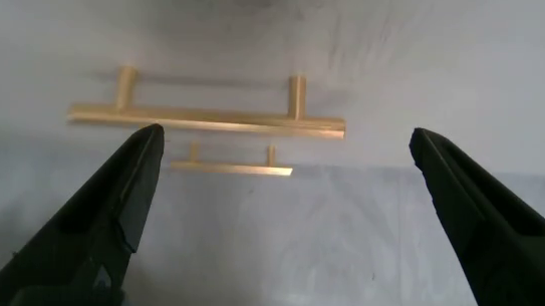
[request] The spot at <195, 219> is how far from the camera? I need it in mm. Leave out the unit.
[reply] 531
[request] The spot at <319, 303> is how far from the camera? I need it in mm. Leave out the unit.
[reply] 514
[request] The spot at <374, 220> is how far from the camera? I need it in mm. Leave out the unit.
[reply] 541
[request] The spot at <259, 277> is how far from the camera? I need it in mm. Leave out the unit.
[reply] 521
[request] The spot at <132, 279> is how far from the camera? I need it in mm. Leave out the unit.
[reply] 533
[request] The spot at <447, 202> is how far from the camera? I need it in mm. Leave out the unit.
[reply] 103
